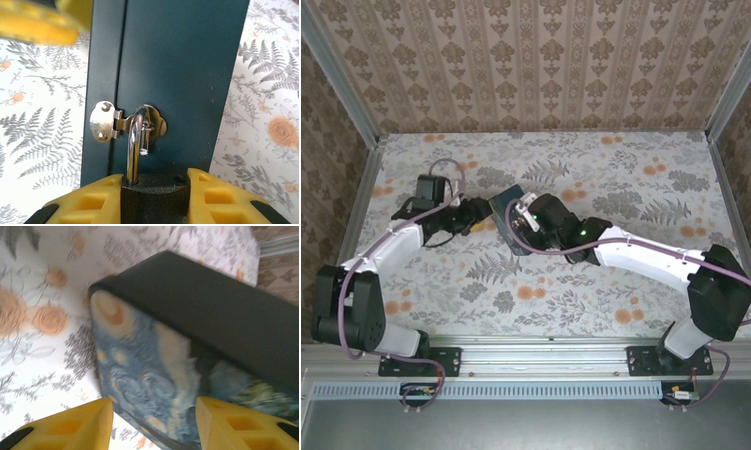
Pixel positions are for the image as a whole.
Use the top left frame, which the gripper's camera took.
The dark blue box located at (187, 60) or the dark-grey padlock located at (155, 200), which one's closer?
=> Pretty sure it's the dark-grey padlock.
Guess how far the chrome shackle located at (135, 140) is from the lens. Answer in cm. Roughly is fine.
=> 8 centimeters, roughly.
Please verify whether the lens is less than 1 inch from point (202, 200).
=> Nope
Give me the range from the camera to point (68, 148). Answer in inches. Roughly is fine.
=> The depth is 9 inches.
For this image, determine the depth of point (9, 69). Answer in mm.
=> Maybe 260 millimeters.
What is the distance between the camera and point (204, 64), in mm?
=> Roughly 97 millimeters.
